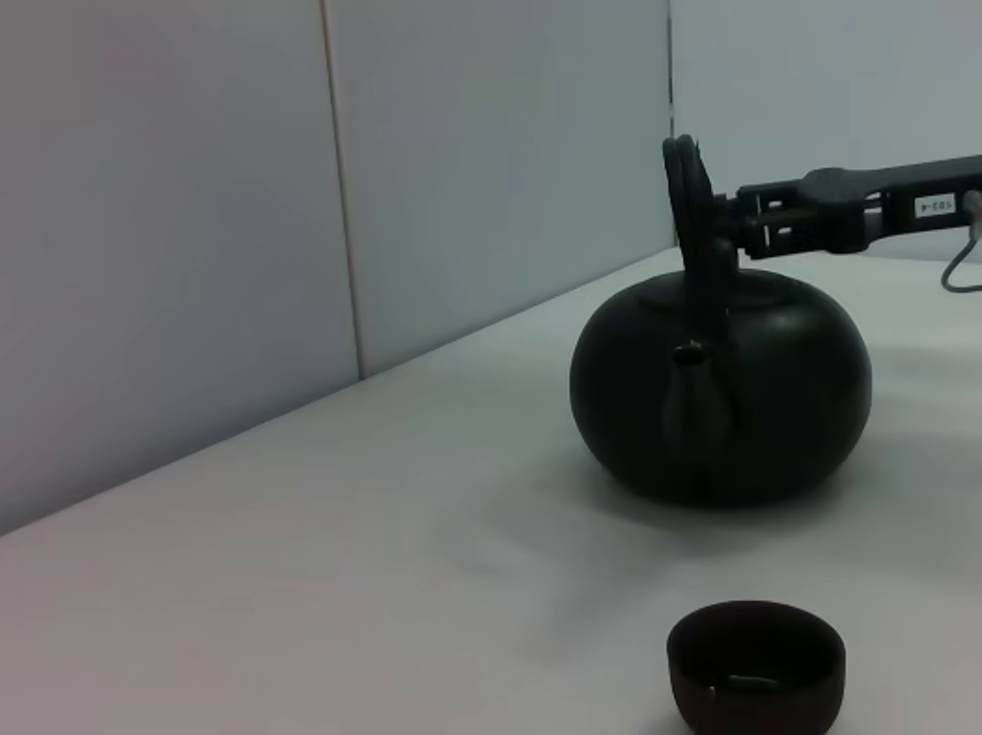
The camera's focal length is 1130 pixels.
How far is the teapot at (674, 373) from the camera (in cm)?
49.7
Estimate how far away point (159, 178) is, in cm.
56.4
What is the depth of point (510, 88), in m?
0.799
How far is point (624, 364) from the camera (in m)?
0.479
